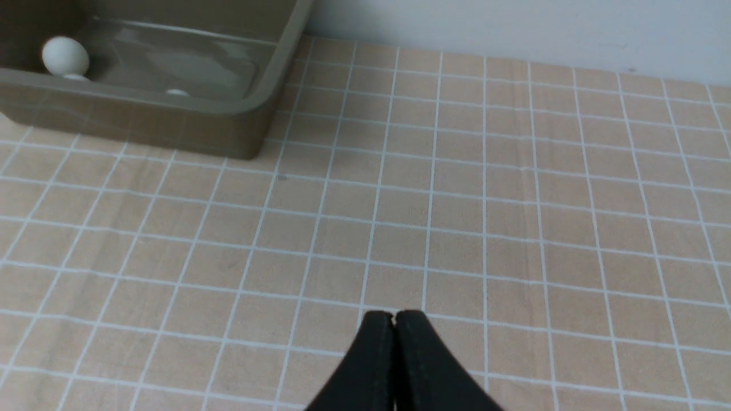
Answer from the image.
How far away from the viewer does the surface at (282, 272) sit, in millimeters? 417 mm.
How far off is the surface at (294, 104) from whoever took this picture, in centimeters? 52.8 cm.
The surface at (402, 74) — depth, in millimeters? 560 mm.
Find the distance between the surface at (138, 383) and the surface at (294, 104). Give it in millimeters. 295 mm.
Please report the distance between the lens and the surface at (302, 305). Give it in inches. 15.8 in.
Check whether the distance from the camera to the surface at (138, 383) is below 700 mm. Yes.
